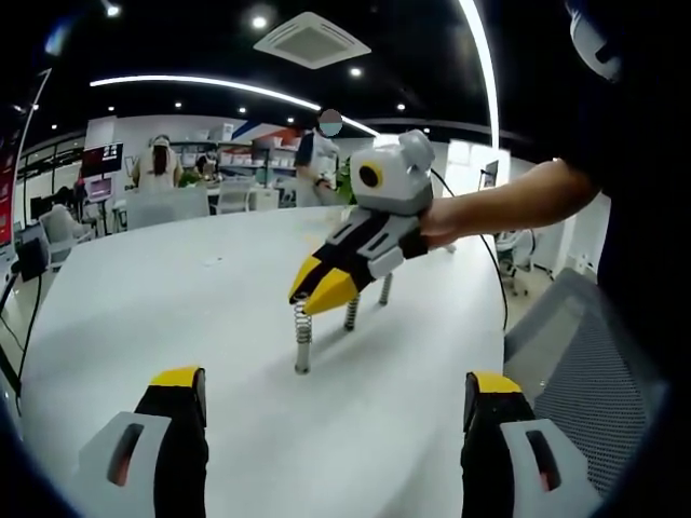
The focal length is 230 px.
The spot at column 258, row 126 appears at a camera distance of 428.8 cm.
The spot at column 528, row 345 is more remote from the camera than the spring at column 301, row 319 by 6.6 cm.
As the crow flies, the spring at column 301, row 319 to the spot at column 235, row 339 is 11.8 cm.
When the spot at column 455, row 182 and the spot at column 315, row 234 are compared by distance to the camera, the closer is the spot at column 315, row 234.
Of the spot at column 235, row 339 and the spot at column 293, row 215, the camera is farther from the spot at column 293, row 215.
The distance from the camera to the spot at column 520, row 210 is 21.6 cm.
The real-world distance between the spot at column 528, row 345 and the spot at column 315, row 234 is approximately 70.5 cm.
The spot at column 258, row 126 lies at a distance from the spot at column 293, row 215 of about 464.4 cm.
